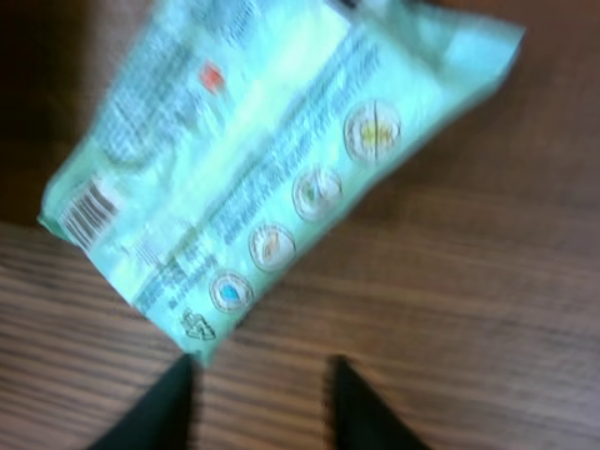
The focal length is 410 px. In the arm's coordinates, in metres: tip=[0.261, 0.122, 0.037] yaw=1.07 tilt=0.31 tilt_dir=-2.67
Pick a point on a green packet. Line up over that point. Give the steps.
Green packet: at (281, 95)
Where the gripper would land: (299, 288)
Gap right in the image: about -0.001 m
Gap up in the image: about 0.063 m
Image right, in the arm's axes = (cos(yaw), sin(yaw)) = (cos(1.07), sin(1.07)) = (0.480, 0.877)
Image up, in the arm's axes = (-sin(yaw), cos(yaw)) = (-0.877, 0.480)
Move = gap right * image right + gap up * image up = -0.001 * (0.480, 0.877) + 0.063 * (-0.877, 0.480) = (-0.056, 0.029) m
Target = tip + move = (0.261, 0.122) + (-0.056, 0.029) = (0.205, 0.151) m
Distance to move = sqrt((-0.056)^2 + 0.029^2) = 0.063 m
Lined up before moving (within 0.02 m)? 0.063 >= 0.02, so no
